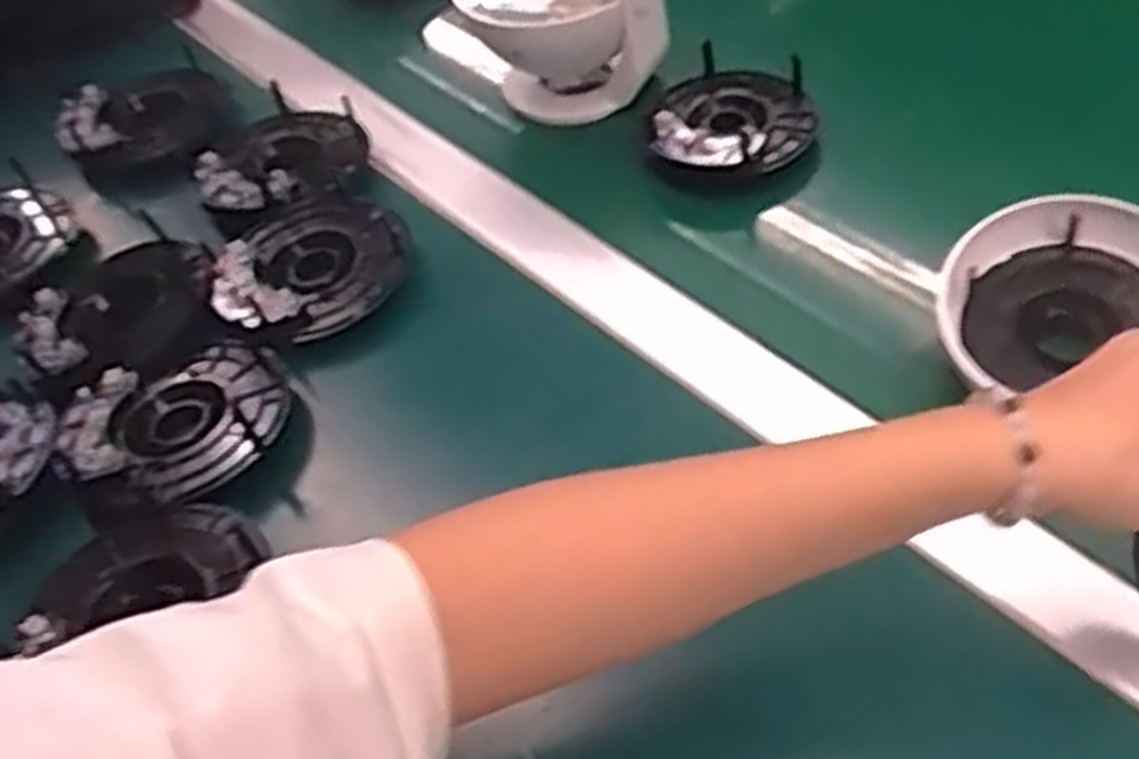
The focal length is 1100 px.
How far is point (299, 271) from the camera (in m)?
0.567
